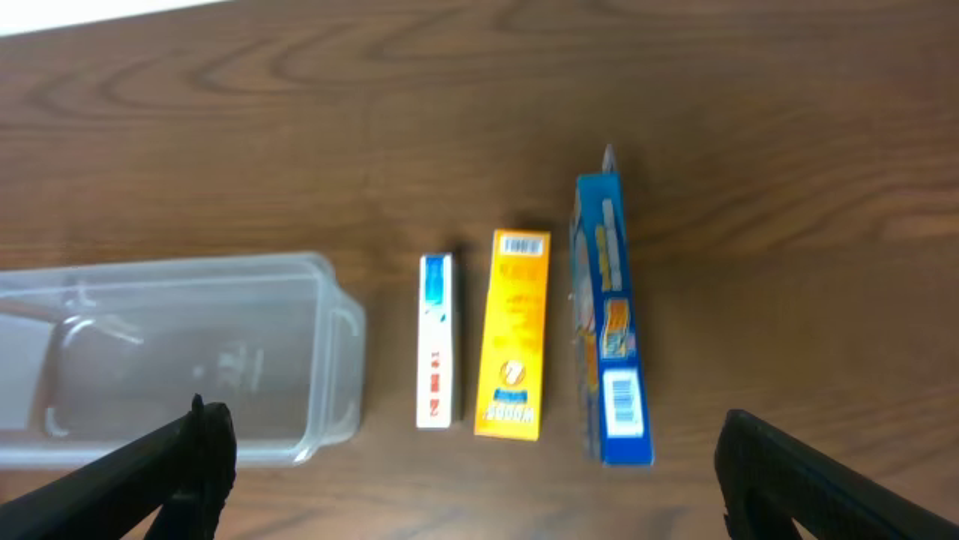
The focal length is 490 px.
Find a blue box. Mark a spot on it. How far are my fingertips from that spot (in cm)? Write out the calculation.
Where the fingertips would meet: pixel (474, 446), depth ≈ 9.5 cm
Blue box: pixel (604, 312), depth ≈ 27.6 cm
Ahead = object depth - fingertip depth = 27.6 - 9.5 = 18.1 cm
Right of the fingertips ≈ 7.4 cm
Down from the fingertips ≈ -0.9 cm
Straight-line distance = √(ahead² + right² + down²) = √(18.1² + 7.4² + (-0.9)²) = 19.6 cm
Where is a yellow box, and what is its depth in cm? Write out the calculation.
Position in the image: (511, 362)
Edges: (506, 436), (522, 232)
Apparent size = √((522 - 506)² + (436 - 232)²) = 205 px
Real size ≈ 13.8 cm
Depth = focal length · real size / apparent size = 490 · 13.8 / 205 = 33.0 cm
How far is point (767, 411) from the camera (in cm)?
34.0
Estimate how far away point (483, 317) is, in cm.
38.9
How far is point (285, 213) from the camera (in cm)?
44.3
